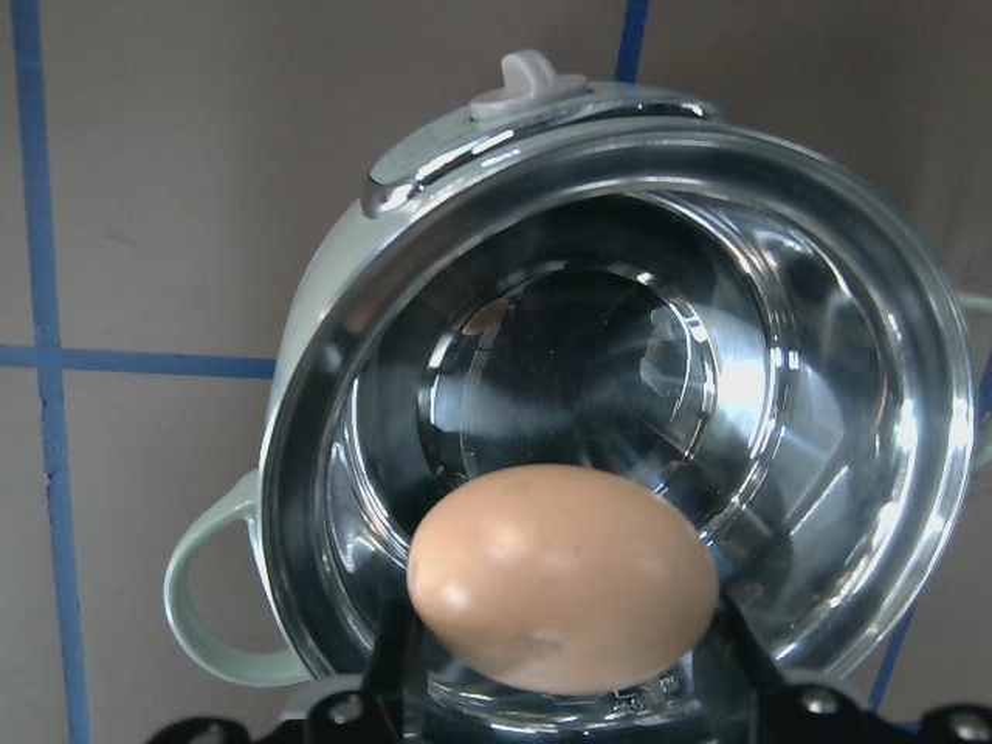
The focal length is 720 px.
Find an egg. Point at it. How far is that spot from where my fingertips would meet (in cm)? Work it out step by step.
Where the fingertips would meet: pixel (555, 632), depth ≈ 16.0 cm
Egg: pixel (563, 580), depth ≈ 13.1 cm
Forward = object depth - fingertip depth = 13.1 - 16.0 = -2.9 cm
Right of the fingertips ≈ -0.1 cm
Down from the fingertips ≈ -2.0 cm
Straight-line distance = √(forward² + right² + down²) = √((-2.9)² + (-0.1)² + (-2.0)²) = 3.5 cm
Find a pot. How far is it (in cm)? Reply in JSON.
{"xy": [597, 275], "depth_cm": 29.3}
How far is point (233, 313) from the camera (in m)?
0.324
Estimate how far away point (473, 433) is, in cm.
30.2
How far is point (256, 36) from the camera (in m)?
0.290
